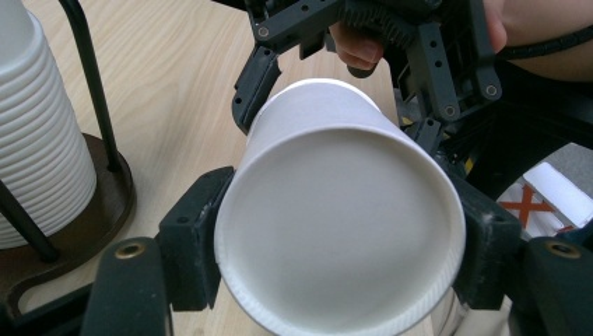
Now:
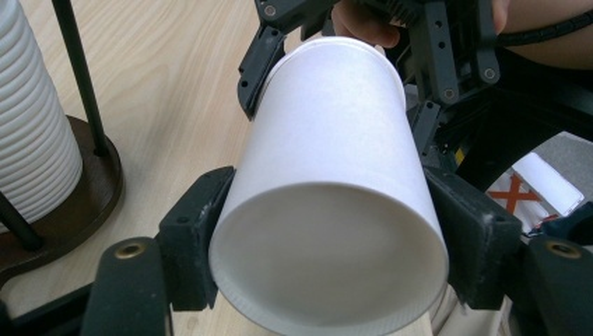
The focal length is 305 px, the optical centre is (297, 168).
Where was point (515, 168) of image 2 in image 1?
[526, 178]
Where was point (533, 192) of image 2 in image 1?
[546, 203]
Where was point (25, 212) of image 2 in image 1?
[43, 225]
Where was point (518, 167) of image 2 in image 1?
[529, 177]
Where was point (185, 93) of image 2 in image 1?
[194, 109]
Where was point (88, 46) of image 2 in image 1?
[104, 67]
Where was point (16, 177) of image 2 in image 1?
[36, 193]
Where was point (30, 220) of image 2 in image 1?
[47, 233]
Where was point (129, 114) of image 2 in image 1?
[141, 130]
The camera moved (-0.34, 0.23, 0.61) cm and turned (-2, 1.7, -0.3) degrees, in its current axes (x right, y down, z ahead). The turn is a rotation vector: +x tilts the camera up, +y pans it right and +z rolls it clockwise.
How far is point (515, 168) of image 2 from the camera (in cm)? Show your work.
In image 1: (526, 178)
Lens distortion: small
Without the rotation = (526, 178) rotated by (2, -1.7, 0.3) degrees = (512, 168)
Shift in x = 512 - 515 = -3 px, too small to triangulate
Depth by eye ≈ 128.0 cm
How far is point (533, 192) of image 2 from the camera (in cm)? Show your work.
In image 1: (546, 203)
Lens distortion: small
Without the rotation = (546, 203) rotated by (2, -1.7, 0.3) degrees = (530, 193)
Shift in x = 530 - 533 = -3 px, too small to triangulate
Depth by eye ≈ 125.5 cm
